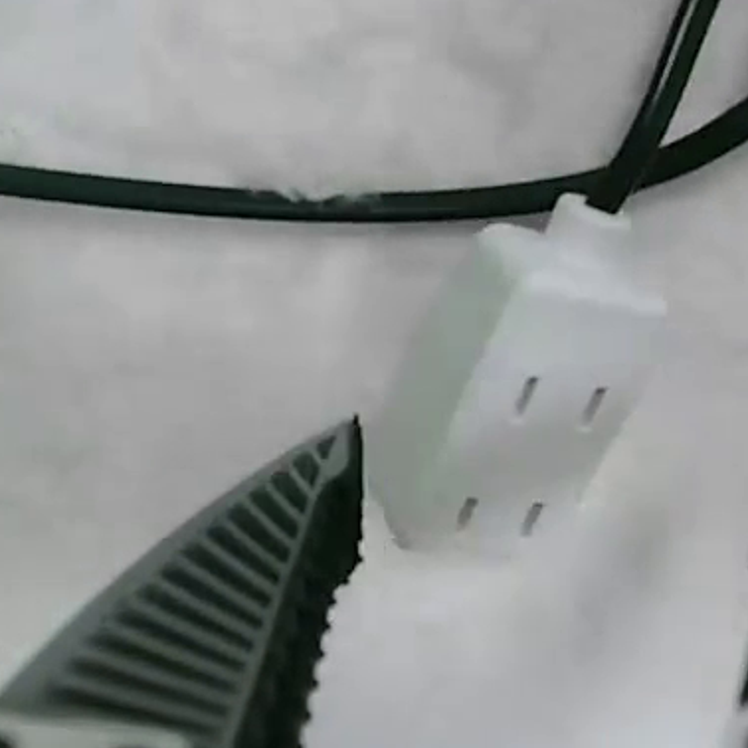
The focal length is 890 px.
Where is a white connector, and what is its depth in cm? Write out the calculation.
Position in the image: (523, 369)
Edges: (436, 542), (604, 214)
Size in pixels = sqrt((604 - 436)^2 + (542 - 214)^2) = 369 px
Real size: about 5.5 cm
Distance = focal length * real size / size in pixels = 890 * 5.5 / 369 = 13.3 cm
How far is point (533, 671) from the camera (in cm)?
17.4
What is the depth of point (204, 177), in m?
0.146
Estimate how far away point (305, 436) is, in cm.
16.0
